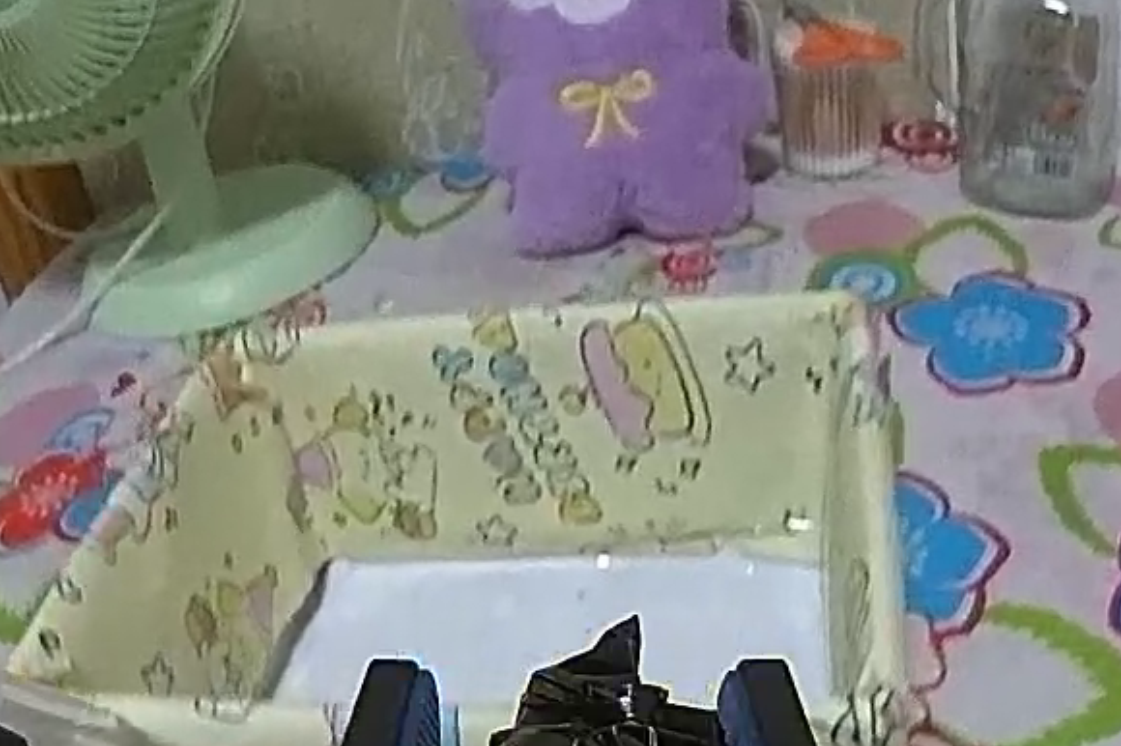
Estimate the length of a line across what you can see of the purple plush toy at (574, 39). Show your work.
True size ≈ 12.3 cm
Edges: (480, 53), (728, 18)
Size in the image = sqrt((728 - 480)^2 + (53 - 18)^2) = 250 px
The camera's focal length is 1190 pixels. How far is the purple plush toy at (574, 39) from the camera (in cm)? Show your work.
Depth = focal length * true size / size in the image = 1190 * 12.3 / 250 = 58.5 cm
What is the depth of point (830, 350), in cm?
32.7
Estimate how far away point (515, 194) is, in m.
0.579
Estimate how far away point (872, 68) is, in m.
0.584
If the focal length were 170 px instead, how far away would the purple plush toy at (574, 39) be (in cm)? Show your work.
Depth = focal length * true size / size in the image = 170 * 12.3 / 250 = 8.4 cm
